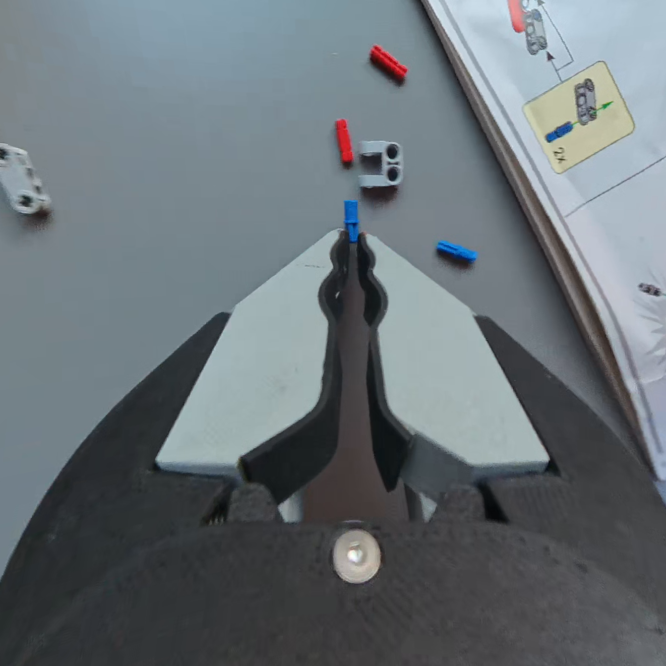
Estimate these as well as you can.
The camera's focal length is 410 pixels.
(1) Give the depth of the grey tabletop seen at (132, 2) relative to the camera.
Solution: About 127 mm
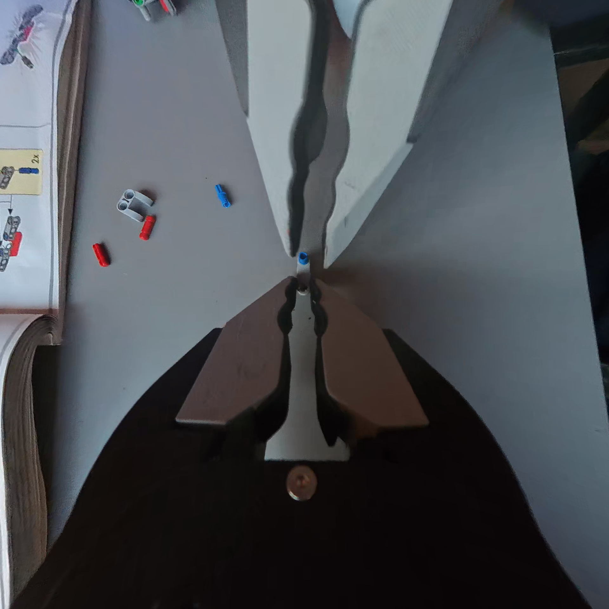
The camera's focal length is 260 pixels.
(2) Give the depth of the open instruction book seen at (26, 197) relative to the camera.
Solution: About 161 mm
